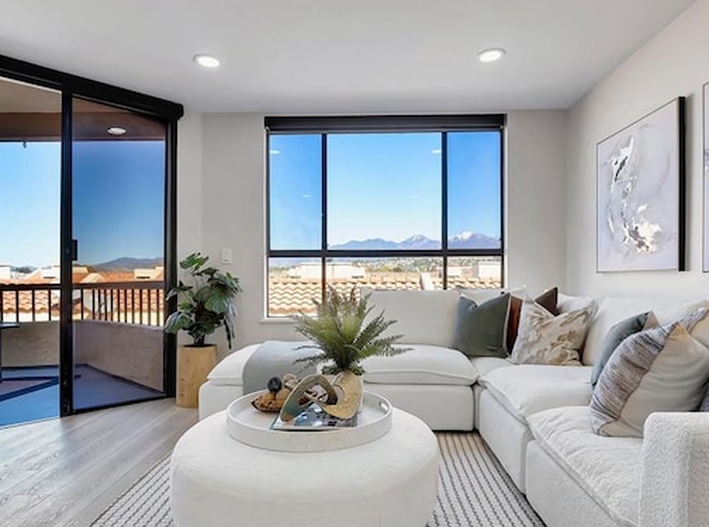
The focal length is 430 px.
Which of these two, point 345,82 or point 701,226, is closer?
point 701,226

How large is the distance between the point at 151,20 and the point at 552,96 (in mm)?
2961

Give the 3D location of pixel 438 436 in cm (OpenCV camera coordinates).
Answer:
(54, 112, 270)

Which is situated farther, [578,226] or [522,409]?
[578,226]

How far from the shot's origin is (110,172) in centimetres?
357

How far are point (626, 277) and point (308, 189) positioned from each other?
2.76 m

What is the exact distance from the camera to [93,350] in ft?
11.1

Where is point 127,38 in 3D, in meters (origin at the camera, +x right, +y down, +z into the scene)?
(-1.39, -1.37, 2.75)

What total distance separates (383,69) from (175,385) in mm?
3110

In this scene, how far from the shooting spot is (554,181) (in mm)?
3933

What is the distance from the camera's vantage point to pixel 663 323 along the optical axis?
182 cm

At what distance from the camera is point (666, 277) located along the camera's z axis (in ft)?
8.33

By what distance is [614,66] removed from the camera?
3.07 m

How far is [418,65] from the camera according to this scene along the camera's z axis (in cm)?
303

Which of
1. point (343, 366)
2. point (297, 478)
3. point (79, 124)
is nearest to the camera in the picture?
point (297, 478)

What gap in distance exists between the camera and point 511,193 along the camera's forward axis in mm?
3961

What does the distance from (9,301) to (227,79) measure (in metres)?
3.49

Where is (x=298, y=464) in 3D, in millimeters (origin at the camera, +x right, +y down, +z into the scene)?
(-176, 641, 1335)

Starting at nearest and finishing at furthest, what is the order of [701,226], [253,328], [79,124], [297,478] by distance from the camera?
[297,478] < [701,226] < [79,124] < [253,328]

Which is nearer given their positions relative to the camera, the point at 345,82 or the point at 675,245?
the point at 675,245

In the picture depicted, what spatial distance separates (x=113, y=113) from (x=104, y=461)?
8.95 feet

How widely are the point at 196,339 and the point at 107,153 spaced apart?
1.66 meters

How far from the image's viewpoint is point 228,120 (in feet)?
13.5
